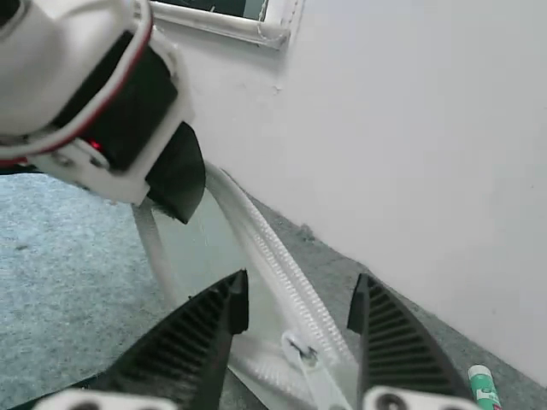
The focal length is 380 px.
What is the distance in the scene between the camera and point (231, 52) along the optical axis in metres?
0.652

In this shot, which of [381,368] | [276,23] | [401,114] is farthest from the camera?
[276,23]

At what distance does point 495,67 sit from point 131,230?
17.27 inches

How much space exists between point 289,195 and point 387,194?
0.566 ft

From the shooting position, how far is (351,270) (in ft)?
1.742

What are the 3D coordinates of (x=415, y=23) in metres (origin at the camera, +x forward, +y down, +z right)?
(0.440, -0.207, 0.153)

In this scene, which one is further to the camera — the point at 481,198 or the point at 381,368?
the point at 481,198

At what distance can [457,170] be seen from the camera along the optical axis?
1.384ft

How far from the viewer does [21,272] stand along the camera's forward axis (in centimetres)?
36.0

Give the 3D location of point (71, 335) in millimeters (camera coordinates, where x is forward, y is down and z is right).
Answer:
(319, 107, -173)

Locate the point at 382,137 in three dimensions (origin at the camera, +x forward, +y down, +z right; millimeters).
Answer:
(478, -85, 125)

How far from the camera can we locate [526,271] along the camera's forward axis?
39.0cm

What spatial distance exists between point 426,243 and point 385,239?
0.173 ft

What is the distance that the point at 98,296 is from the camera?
36.3 centimetres

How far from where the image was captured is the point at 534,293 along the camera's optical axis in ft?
1.274

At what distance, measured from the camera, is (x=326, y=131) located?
1.754ft

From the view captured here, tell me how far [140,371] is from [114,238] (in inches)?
15.59

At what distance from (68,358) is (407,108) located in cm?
42.0

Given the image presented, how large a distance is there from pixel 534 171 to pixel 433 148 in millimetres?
101

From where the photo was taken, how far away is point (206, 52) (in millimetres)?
699

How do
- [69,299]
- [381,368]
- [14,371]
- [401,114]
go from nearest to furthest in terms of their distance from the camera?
[381,368] < [14,371] < [69,299] < [401,114]

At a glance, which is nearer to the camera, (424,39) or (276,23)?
(424,39)

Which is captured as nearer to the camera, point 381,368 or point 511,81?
point 381,368
